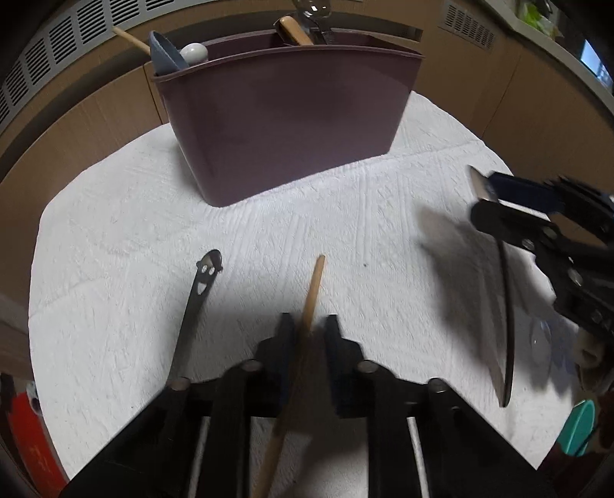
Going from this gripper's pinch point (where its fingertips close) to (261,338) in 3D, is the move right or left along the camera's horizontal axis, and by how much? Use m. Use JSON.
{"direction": "left", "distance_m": 0.025}

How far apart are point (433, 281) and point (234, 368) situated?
132 mm

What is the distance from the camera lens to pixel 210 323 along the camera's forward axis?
0.405ft

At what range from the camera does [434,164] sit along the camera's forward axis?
200 millimetres

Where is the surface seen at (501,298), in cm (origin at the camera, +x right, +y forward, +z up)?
(15.2, 13.8, -3.1)

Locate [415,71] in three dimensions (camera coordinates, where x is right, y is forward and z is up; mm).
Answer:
(81, 121, 141)

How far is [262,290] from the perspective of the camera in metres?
0.14

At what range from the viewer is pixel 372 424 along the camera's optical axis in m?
0.06

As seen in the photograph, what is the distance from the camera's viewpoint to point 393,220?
16.3cm

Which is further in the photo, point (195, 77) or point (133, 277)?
point (133, 277)

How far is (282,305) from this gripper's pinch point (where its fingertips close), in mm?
16

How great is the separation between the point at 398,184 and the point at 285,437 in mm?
197

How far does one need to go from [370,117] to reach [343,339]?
15.6 centimetres

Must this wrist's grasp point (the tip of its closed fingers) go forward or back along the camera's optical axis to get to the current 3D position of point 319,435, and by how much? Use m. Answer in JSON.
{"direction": "back", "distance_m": 0.032}

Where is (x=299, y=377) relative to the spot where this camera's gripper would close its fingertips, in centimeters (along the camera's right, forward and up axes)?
(-0.4, -1.7, -2.8)

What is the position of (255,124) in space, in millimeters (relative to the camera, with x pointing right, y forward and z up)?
(-30, 116, 77)

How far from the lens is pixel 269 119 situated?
0.12 meters

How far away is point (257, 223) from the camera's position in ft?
0.51

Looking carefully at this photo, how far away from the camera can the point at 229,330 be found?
0.403ft

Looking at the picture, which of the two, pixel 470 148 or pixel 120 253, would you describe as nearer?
pixel 120 253

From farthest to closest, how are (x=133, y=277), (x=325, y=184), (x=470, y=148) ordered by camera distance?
(x=470, y=148) → (x=325, y=184) → (x=133, y=277)

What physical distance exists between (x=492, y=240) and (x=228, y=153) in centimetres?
22.0

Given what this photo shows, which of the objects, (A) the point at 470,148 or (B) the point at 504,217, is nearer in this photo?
(B) the point at 504,217

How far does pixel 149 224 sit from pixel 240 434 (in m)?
0.17

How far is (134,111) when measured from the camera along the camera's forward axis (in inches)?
7.11

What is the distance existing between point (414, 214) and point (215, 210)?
0.491 feet

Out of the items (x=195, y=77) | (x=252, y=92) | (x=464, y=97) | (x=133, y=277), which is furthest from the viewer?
(x=464, y=97)
